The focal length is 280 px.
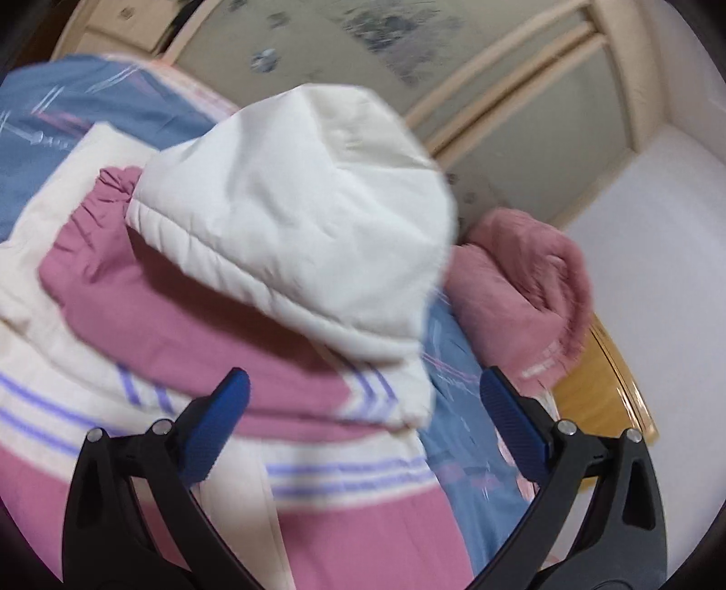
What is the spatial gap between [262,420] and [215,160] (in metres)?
0.186

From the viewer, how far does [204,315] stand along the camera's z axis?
0.526 ft

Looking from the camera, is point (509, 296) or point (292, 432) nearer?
point (292, 432)

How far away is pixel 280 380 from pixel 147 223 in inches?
5.37

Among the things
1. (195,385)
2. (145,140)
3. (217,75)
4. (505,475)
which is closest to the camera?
(195,385)

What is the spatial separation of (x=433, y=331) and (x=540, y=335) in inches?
15.49

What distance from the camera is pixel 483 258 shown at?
916mm

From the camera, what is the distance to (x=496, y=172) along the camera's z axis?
1.005 metres

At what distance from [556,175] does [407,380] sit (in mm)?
1337

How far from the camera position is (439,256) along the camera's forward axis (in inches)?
7.95

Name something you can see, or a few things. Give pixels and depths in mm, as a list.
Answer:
- folded pink sleeve (191, 318): 152 mm
- hood (294, 218): 146 mm

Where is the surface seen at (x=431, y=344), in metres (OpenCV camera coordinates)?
(0.146, 0.120, 0.581)

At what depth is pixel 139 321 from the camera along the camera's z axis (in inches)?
4.89

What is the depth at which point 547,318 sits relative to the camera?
750 mm

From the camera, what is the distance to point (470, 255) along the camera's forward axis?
949 mm

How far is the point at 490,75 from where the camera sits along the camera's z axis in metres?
0.712

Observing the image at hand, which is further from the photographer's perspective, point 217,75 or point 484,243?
point 484,243

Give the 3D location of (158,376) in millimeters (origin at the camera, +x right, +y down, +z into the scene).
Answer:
(-121, 51, 126)
